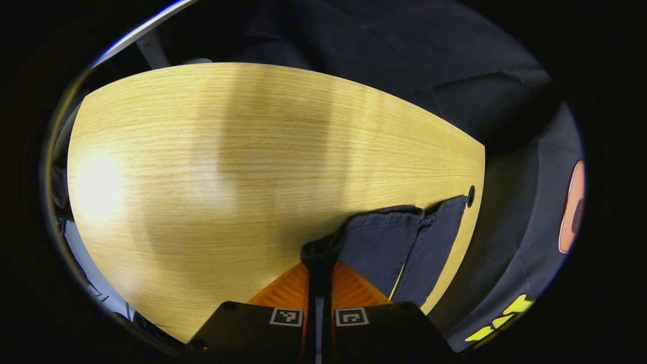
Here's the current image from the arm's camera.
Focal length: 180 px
Identify whichever of the wooden table at pixel column 218, row 162 and the surface at column 304, row 178 lies farther from the camera. Reply in plain English. Answer: The surface at column 304, row 178 is more distant.
Work out how far the surface at column 251, row 142 is from the camera's viewpoint. Reply in plain English. Answer: About 111 millimetres from the camera.
Is it more than 400 millimetres from the camera to the surface at column 398, row 267? Answer: no
How much further from the camera does the surface at column 447, row 111 appear to be than the surface at column 268, row 252? Reply in plain English. Answer: The gap is 336 millimetres.
Distance from the surface at column 233, row 190 to the surface at column 398, row 267? Reply in plain English. Answer: My estimate is 225 millimetres.
At what distance from the camera does the surface at column 217, row 245 appear? Reply in plain English. Answer: I'd say 110 millimetres.
Range to the surface at column 233, row 190? Reply in plain English. Answer: Its depth is about 111 millimetres.
